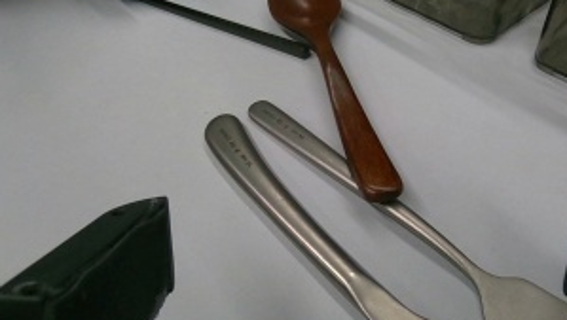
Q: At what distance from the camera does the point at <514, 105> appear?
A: 17.4 centimeters
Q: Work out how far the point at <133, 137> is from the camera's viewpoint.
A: 20.9 centimeters
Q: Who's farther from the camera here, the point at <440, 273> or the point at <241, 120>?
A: the point at <241, 120>
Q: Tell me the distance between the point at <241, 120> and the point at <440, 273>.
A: 11.5 centimeters
